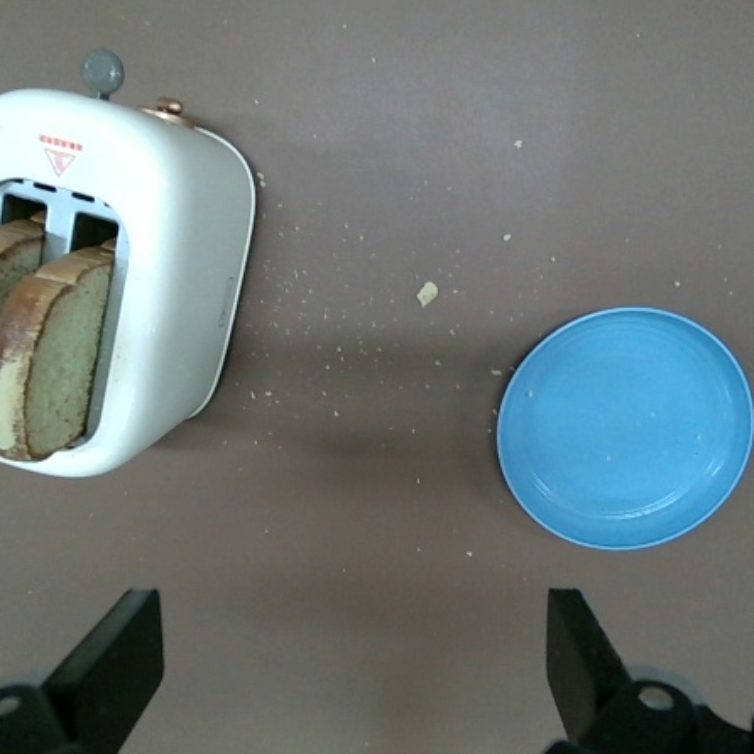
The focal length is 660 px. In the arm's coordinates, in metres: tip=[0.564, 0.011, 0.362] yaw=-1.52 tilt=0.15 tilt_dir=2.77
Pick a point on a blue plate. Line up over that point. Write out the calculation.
Blue plate: pixel (626, 411)
Going straight down, the gripper lands at: (414, 328)
Error right in the picture ≈ 0.169 m
Error up in the picture ≈ -0.067 m
Picture right, in the arm's axes = (cos(yaw), sin(yaw)) = (cos(-1.52), sin(-1.52)) = (0.051, -0.999)
Picture up, in the arm's axes = (-sin(yaw), cos(yaw)) = (0.999, 0.051)
Move = error right × picture right + error up × picture up = 0.169 × (0.051, -0.999) + (-0.067) × (0.999, 0.051) = (-0.058, -0.172) m
Target = tip + move = (0.564, 0.011) + (-0.058, -0.172) = (0.506, -0.161) m
Distance to move = √((-0.058)² + (-0.172)²) = 0.182 m
Lined up before moving (within 0.02 m)? 0.182 ≥ 0.02, so no
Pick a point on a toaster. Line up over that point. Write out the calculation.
Toaster: pixel (139, 178)
Going straight down, the gripper lands at: (414, 328)
Error right in the picture ≈ -0.140 m
Error up in the picture ≈ 0.113 m
Picture right, in the arm's axes = (cos(yaw), sin(yaw)) = (cos(-1.52), sin(-1.52)) = (0.051, -0.999)
Picture up, in the arm's axes = (-sin(yaw), cos(yaw)) = (0.999, 0.051)
Move = error right × picture right + error up × picture up = -0.140 × (0.051, -0.999) + 0.113 × (0.999, 0.051) = (0.106, 0.146) m
Target = tip + move = (0.564, 0.011) + (0.106, 0.146) = (0.670, 0.157) m
Distance to move = √(0.106² + 0.146²) = 0.180 m
Lined up before moving (within 0.02 m)? 0.180 ≥ 0.02, so no
